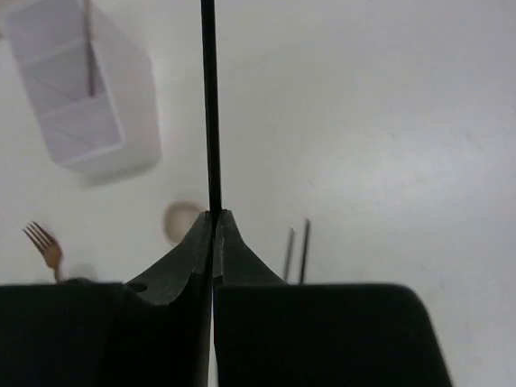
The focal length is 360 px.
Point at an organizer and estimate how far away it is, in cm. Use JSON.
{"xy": [94, 107], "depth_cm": 35.5}
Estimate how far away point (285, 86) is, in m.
0.376
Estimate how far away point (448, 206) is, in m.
0.302
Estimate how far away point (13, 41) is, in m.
0.352
